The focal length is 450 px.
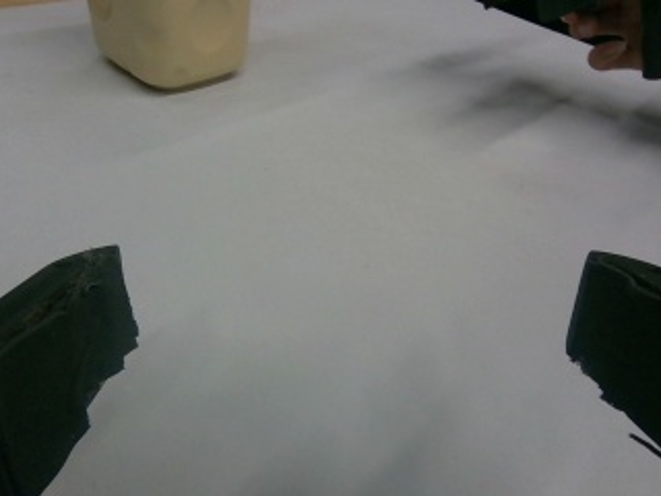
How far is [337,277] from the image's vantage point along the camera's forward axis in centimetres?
19.7

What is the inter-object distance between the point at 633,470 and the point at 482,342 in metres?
0.063

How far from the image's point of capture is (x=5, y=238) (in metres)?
0.177

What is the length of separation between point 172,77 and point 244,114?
49 millimetres

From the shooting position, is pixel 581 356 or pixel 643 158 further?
pixel 643 158

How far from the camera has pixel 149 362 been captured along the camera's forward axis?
0.152 m

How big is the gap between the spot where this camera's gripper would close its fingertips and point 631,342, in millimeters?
60

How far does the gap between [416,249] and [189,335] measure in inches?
4.50

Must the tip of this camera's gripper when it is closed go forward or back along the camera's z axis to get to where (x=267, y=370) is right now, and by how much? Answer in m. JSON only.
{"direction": "forward", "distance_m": 0.045}

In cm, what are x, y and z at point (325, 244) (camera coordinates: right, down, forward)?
(-0.3, -0.1, 21.0)

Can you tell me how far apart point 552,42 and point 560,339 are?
434mm

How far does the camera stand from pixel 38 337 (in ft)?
0.194

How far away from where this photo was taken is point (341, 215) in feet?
0.745

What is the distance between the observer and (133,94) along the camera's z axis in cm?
27.4

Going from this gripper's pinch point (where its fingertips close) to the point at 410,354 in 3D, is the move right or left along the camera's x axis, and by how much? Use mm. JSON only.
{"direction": "right", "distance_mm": 27}

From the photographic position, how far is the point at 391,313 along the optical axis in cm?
18.9

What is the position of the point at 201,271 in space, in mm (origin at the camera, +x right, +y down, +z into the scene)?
(-54, 10, 185)

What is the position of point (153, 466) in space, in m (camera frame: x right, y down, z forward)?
(-0.052, 0.064, 0.129)

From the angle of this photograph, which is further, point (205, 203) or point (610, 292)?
point (205, 203)

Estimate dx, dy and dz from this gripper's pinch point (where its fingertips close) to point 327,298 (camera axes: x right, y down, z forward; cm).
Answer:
(-0.5, 1.4, 7.4)

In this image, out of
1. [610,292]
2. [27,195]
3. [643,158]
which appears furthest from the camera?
[643,158]

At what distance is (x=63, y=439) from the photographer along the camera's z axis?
0.213ft

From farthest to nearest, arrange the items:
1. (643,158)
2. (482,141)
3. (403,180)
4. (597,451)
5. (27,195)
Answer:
1. (643,158)
2. (482,141)
3. (403,180)
4. (27,195)
5. (597,451)

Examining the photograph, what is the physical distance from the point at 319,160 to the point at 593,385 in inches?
6.74

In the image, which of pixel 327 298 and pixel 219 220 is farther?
pixel 219 220

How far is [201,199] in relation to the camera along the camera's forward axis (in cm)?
21.7

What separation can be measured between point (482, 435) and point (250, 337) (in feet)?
0.291
